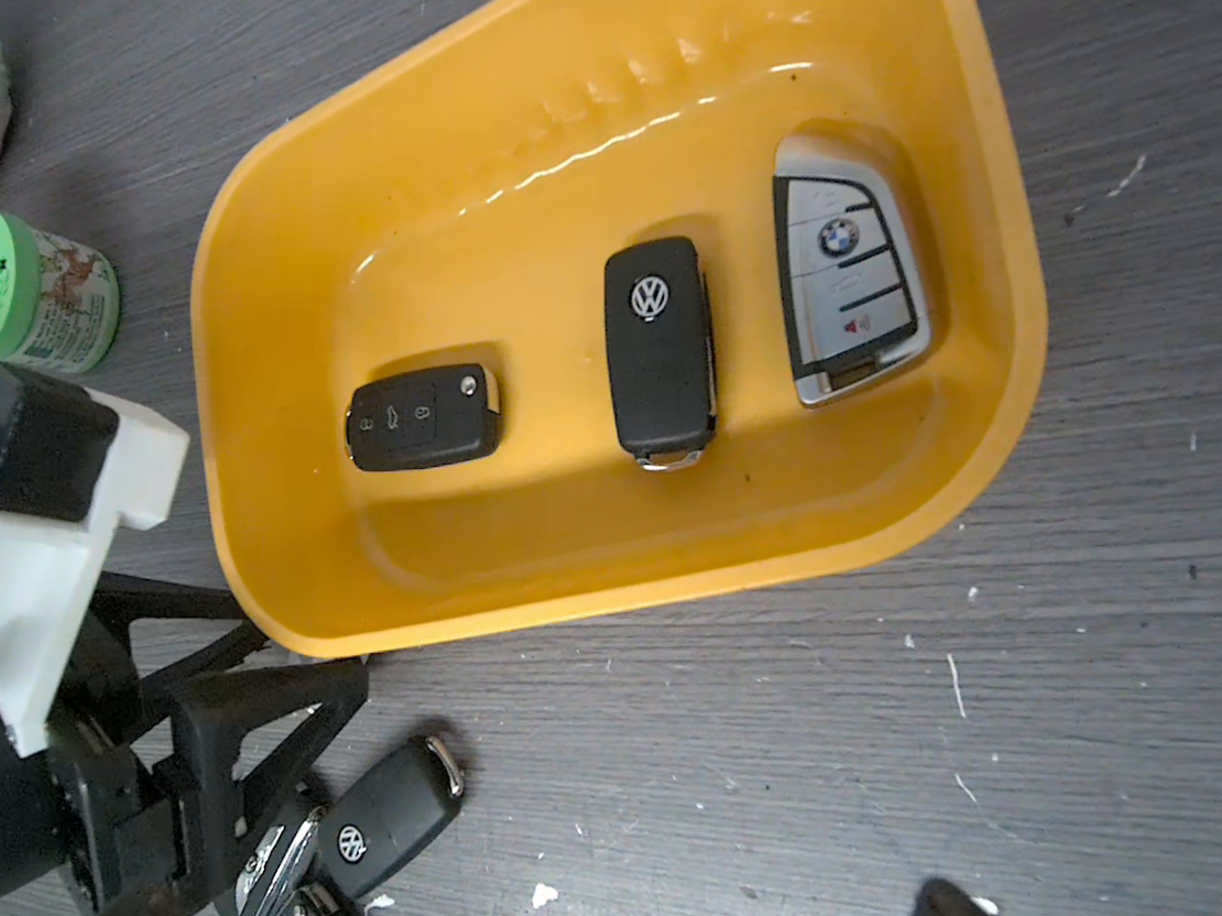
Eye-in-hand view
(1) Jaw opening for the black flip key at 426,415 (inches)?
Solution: 1.3 inches
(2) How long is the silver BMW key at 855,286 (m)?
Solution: 0.061 metres
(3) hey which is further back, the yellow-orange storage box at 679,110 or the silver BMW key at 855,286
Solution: the yellow-orange storage box
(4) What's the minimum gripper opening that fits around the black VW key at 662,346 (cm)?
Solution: 3.4 centimetres
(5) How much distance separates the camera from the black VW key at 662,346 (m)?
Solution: 0.234 metres
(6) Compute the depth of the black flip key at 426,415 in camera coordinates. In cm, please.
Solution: 27.1 centimetres
